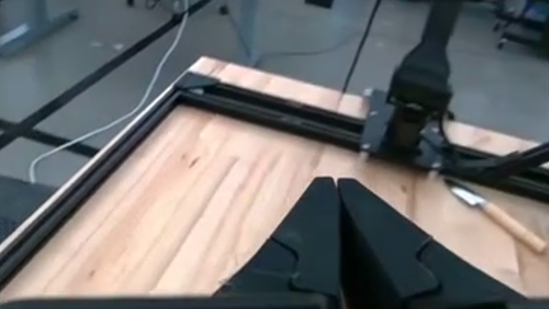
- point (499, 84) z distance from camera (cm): 321
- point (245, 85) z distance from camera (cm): 87
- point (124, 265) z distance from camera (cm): 53
